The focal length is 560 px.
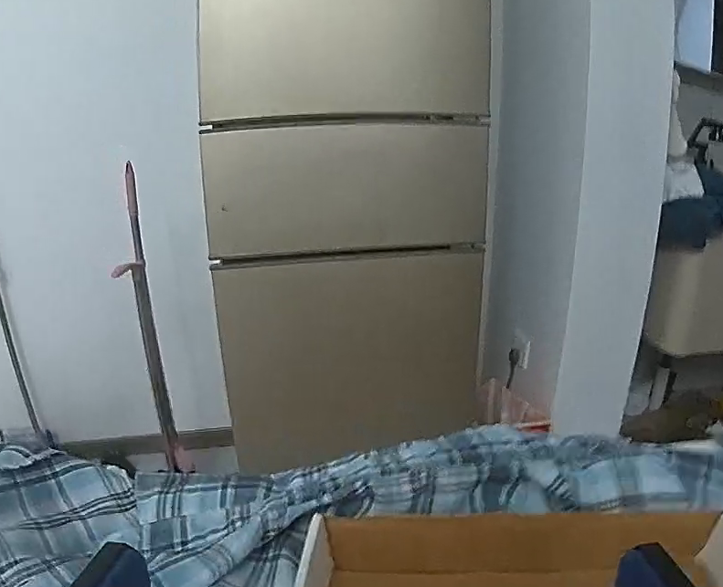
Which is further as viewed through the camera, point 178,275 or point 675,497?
point 178,275

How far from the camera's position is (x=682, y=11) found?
1582 millimetres

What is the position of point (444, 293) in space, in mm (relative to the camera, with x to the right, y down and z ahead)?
(161, -1, 1087)

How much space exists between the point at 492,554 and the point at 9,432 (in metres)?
1.75

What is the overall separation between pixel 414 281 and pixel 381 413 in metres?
0.29

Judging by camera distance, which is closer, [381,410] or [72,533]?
[72,533]

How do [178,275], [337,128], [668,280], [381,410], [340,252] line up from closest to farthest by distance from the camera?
1. [337,128]
2. [340,252]
3. [381,410]
4. [668,280]
5. [178,275]

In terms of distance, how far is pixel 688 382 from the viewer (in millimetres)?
1928

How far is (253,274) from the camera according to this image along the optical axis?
1.01 metres

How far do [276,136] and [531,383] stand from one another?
0.94 meters

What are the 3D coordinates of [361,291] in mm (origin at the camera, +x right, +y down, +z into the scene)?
(0, -4, 1057)

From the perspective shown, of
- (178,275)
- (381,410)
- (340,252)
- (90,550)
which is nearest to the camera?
(90,550)

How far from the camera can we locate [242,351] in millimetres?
1055

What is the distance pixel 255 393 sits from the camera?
108.8 cm

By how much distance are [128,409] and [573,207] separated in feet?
4.43

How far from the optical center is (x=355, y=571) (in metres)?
0.28

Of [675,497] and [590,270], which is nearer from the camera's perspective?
[675,497]

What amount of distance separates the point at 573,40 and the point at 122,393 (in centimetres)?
153.3

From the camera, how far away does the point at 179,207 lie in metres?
1.42

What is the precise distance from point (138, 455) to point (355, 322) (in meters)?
0.98

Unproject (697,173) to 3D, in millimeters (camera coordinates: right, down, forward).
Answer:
(829, -332, 1210)

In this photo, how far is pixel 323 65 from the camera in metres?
0.92

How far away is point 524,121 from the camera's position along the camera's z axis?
4.579ft
